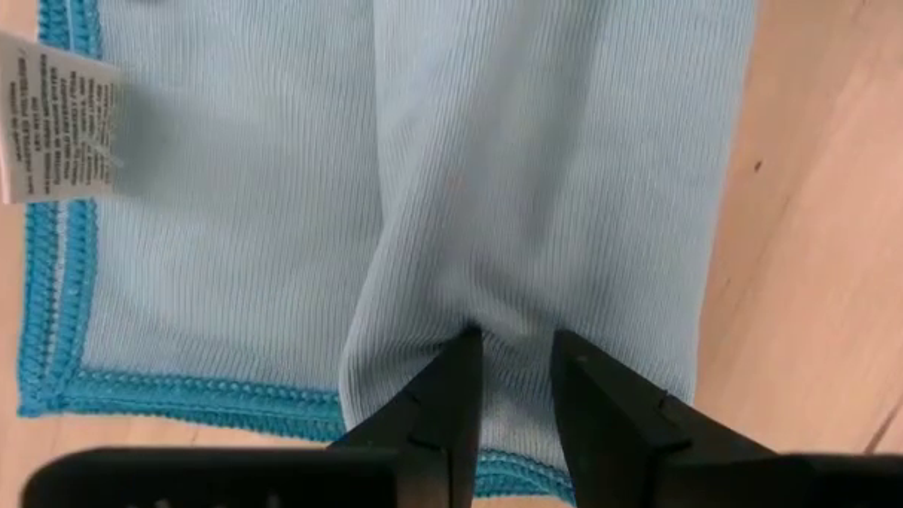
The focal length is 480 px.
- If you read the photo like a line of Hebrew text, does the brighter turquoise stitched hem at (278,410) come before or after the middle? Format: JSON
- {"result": "after"}
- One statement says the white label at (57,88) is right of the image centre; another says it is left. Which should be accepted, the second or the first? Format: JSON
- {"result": "the second"}
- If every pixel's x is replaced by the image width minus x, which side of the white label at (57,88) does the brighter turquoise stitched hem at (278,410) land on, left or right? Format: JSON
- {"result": "left"}
